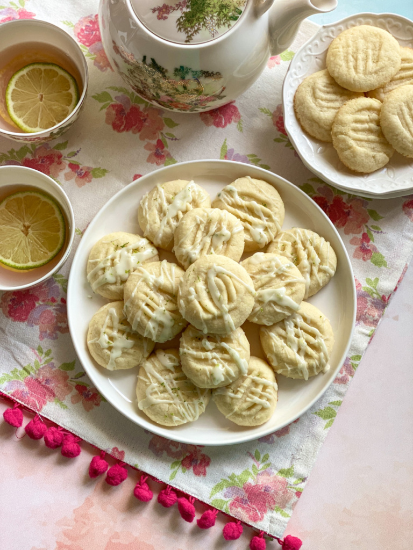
Straight-line distance, the cream colored cookie at (299, 343) to the round white plate at (287, 387): 0.04m.
Width-wise, the pile of cookies on plate at (210, 301) comes in at 0.19m.
The round white plate at (287, 387) has a width of 0.23m.
The cream colored cookie at (299, 343) has a width of 0.06m.
The camera sees the pile of cookies on plate at (210, 301) at a depth of 0.45m.
